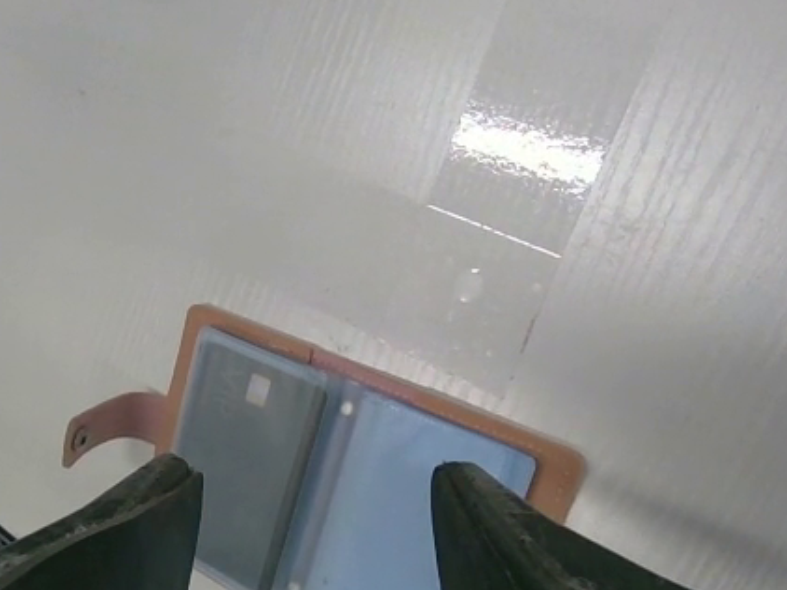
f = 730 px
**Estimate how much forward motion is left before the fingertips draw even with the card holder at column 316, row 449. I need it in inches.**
Roughly 2.7 inches

